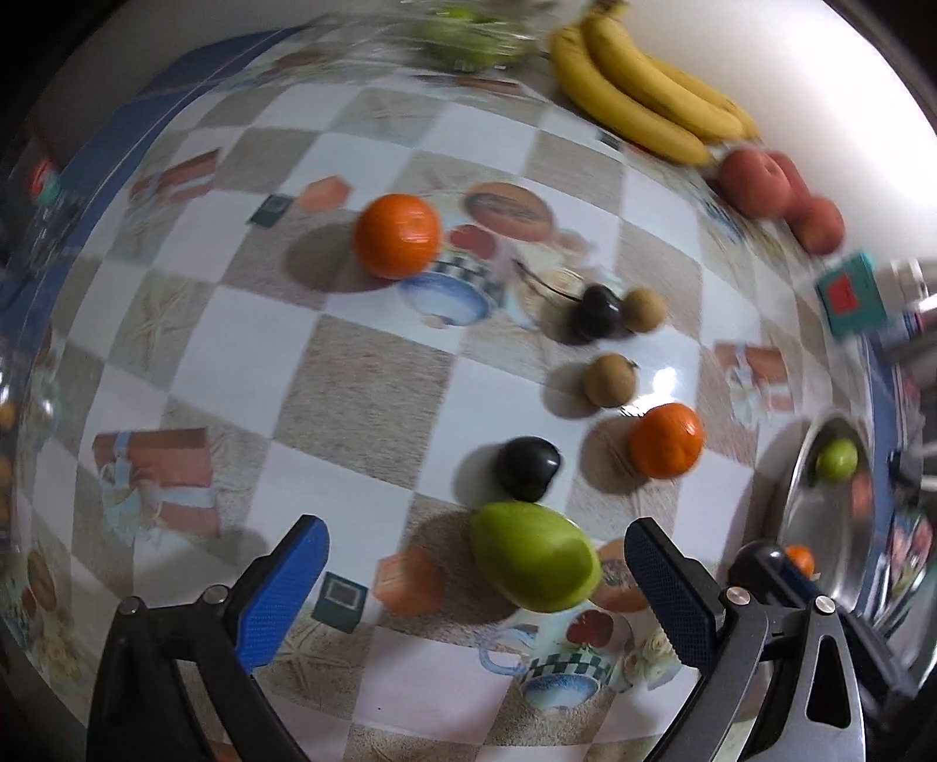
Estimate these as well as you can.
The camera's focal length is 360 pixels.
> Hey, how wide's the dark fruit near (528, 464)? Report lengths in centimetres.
2.3
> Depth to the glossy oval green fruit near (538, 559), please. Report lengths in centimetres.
11.5
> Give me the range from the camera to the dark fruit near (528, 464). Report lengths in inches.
5.4
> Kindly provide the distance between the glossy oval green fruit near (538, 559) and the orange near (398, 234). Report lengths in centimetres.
13.5
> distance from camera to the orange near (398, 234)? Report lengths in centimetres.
13.1
